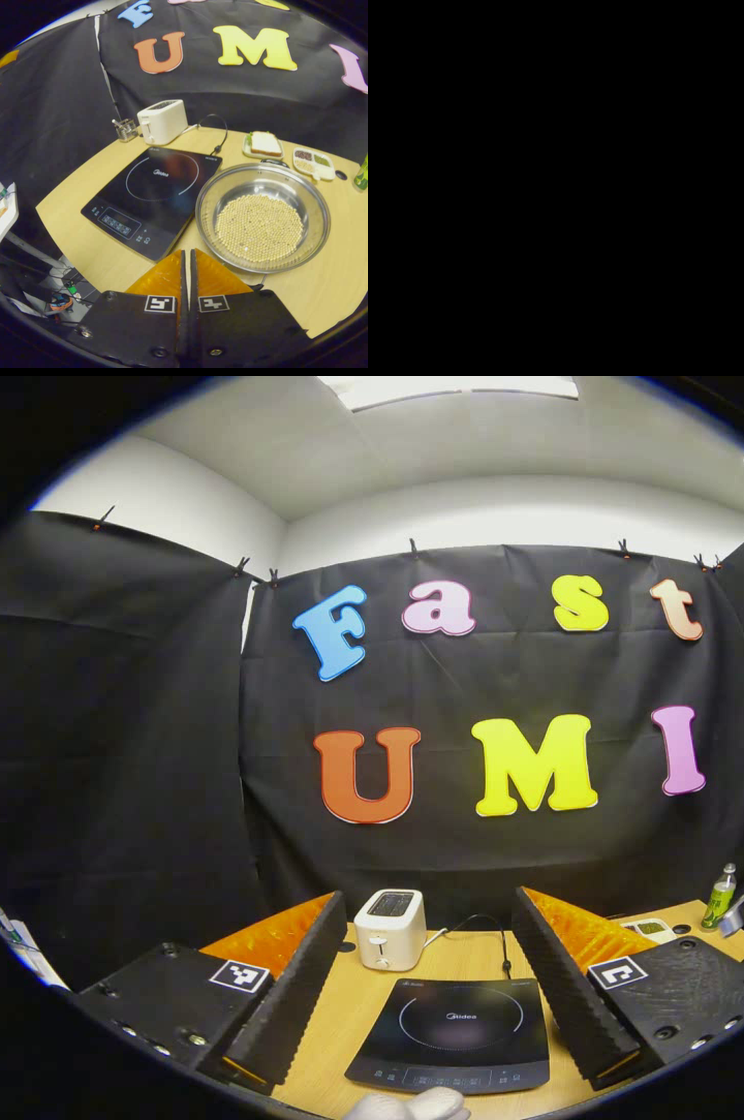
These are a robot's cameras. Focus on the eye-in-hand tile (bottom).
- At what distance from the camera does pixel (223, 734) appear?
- Estimated at 0.941 metres.
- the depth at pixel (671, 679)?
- Its depth is about 0.649 metres.
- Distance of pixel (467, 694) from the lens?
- Close to 0.844 metres.
